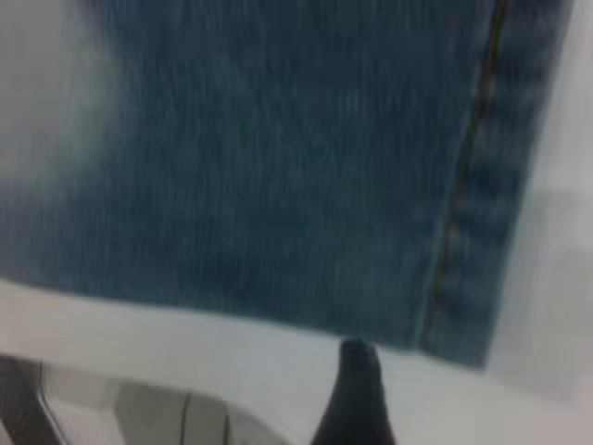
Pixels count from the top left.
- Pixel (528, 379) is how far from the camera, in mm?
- 146 millimetres
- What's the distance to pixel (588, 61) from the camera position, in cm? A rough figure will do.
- 11 centimetres
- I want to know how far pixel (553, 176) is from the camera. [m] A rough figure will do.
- 0.12 metres
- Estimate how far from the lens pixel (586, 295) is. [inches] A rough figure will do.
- 5 inches
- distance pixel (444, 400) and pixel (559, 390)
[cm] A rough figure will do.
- 3 centimetres
